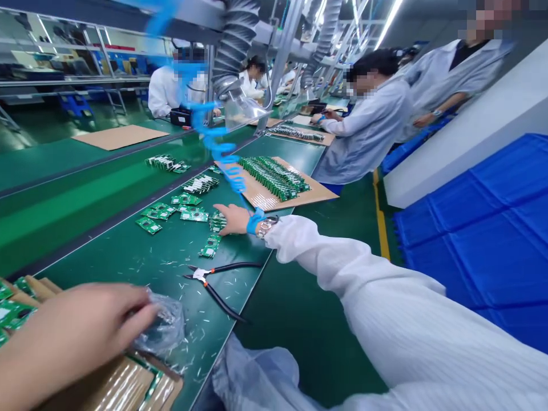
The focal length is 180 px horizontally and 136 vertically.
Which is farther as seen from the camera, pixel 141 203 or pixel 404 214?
pixel 404 214

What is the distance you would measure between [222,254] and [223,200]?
0.226 meters

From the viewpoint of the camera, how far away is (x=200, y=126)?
1053 mm

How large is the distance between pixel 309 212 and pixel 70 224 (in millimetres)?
1608

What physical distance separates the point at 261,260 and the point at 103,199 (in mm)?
466

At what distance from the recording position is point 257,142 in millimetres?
1453

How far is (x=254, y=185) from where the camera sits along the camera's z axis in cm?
61.2

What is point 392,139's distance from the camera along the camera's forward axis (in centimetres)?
179.1

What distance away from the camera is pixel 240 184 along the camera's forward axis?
23.72 inches

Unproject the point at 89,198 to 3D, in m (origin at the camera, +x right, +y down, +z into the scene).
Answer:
(-0.502, -0.028, 0.374)

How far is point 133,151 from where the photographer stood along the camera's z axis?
0.630 m

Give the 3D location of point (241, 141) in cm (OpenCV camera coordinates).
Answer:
(-23.2, -62.2, 131.3)

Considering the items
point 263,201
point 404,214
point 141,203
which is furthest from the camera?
point 404,214

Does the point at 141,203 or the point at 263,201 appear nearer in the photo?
the point at 141,203

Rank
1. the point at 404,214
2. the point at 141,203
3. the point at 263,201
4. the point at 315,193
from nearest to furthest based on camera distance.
1. the point at 141,203
2. the point at 263,201
3. the point at 315,193
4. the point at 404,214

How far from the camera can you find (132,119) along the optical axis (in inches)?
142.60

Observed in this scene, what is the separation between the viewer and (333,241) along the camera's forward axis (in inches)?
12.49

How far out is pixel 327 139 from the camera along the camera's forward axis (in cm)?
122.0

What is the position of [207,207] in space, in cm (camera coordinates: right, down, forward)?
(-18.1, 0.8, 47.3)

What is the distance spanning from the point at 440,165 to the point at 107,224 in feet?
8.644

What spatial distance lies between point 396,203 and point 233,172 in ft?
6.891

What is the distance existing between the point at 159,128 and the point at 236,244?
3.781 feet
